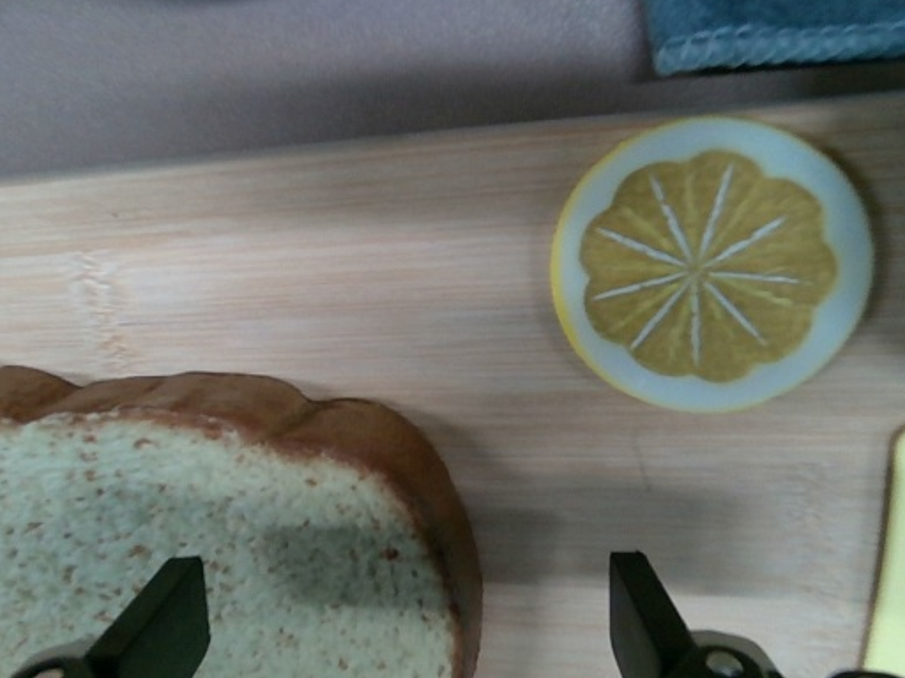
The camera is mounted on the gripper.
In the tool frame, what's the up/down move from the current aim to the lemon slice near (716, 260) in cm? Answer in JSON. Count down as positive.
Answer:
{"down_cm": -7.4}
Where does the lemon slice near (716, 260) sit, left or right, with respect to the gripper? Answer in JSON.
Answer:
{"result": "right"}
